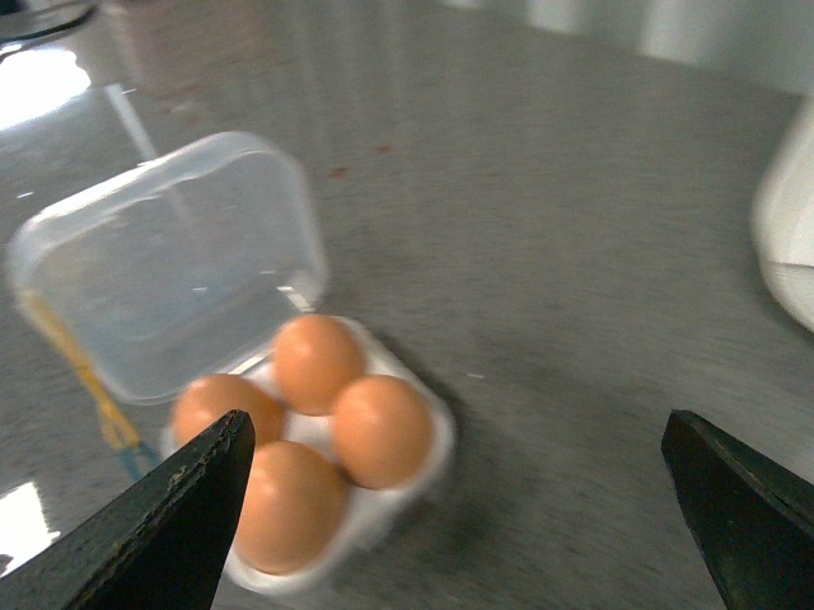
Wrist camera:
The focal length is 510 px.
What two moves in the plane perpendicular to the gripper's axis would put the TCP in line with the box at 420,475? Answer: Left 0.3 cm, down 8.3 cm.
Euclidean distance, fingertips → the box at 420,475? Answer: 10.3 cm.
